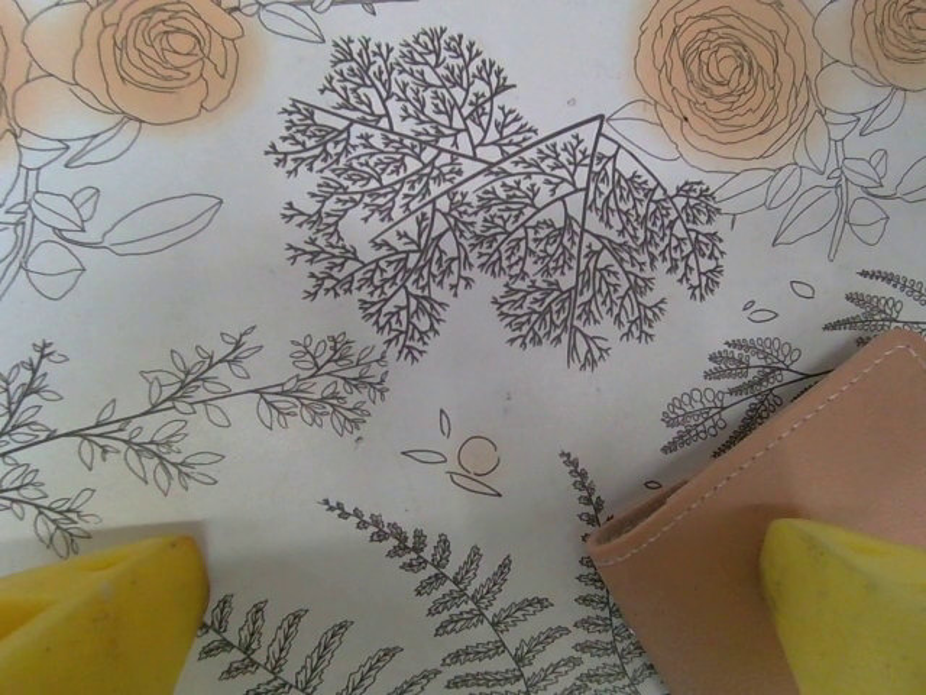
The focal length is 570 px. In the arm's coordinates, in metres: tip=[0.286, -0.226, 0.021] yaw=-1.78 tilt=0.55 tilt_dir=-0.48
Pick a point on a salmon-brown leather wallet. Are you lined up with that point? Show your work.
Salmon-brown leather wallet: at (841, 459)
Where the gripper would land: (472, 543)
Error right in the image ~ 0.065 m
Error up in the image ~ 0.014 m
Image right, in the arm's axes = (cos(yaw), sin(yaw)) = (cos(-1.78), sin(-1.78)) = (-0.208, -0.978)
Image up, in the arm's axes = (-sin(yaw), cos(yaw)) = (0.978, -0.208)
Move = error right * image right + error up * image up = 0.065 * (-0.208, -0.978) + 0.014 * (0.978, -0.208) = (0.000, -0.066) m
New position = tip + move = (0.286, -0.226) + (0.000, -0.066) = (0.286, -0.292) m
Distance to move = sqrt(0.000**2 + (-0.066)**2) = 0.066 m
Lined up (within 0.02 m)? 0.066 >= 0.02, so no
